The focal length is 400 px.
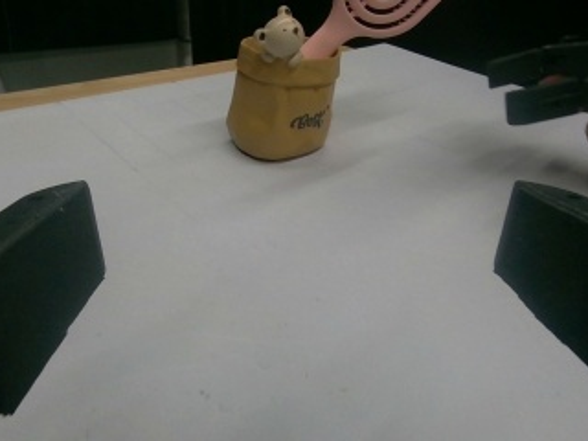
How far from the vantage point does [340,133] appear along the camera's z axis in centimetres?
37.4

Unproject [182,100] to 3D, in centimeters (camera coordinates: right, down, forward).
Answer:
(-11.2, -12.1, 39.6)

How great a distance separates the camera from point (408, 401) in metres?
0.164

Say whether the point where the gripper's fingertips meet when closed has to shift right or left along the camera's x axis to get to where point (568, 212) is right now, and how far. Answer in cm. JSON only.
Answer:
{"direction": "right", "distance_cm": 5.2}

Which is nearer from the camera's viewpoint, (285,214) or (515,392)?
(515,392)

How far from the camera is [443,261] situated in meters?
0.239

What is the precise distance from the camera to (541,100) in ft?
0.868

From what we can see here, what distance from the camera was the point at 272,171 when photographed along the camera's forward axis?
0.301 m

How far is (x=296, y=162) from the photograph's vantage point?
0.318m

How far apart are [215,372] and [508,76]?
34.0cm

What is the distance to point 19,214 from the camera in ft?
0.220

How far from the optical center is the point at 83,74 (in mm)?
1587

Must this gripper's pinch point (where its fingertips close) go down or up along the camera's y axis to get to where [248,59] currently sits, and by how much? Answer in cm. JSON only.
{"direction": "up", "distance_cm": 10.9}

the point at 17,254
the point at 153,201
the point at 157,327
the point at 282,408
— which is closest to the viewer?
the point at 17,254

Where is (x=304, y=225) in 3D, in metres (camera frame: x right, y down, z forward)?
(0.006, 0.003, 0.252)

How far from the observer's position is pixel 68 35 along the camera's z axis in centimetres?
149.0

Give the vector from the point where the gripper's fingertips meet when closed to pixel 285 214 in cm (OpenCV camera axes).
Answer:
(-0.6, 0.0, 15.1)

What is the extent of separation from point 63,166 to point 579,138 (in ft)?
1.617

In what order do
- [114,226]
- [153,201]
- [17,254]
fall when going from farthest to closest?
[153,201] > [114,226] > [17,254]

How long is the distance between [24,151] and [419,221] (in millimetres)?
287

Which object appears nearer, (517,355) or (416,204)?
(517,355)

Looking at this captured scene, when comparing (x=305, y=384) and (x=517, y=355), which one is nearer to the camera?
(x=305, y=384)

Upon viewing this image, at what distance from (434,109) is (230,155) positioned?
0.858 ft

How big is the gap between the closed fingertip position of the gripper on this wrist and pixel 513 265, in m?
0.054

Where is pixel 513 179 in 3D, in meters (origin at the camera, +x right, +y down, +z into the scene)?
(0.183, -0.034, 0.337)

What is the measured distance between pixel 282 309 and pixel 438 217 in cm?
14.0

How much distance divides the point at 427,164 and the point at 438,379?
0.208m
